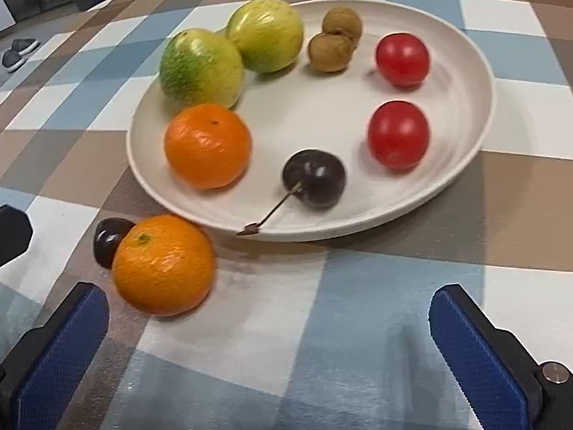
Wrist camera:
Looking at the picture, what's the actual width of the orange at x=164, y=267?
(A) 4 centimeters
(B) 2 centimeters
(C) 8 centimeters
A
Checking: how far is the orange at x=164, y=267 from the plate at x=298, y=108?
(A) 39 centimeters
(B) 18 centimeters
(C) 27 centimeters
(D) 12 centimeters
D
